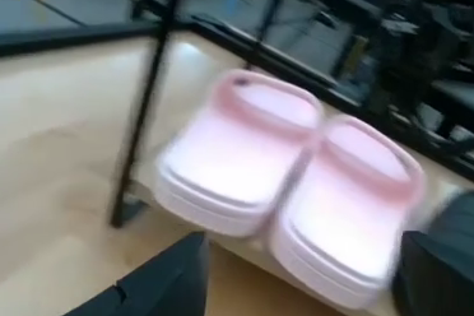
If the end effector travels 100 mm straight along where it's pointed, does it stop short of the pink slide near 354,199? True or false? True
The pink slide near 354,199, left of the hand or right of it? right
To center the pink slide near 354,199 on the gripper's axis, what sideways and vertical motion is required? Right: 53 mm and down: 67 mm
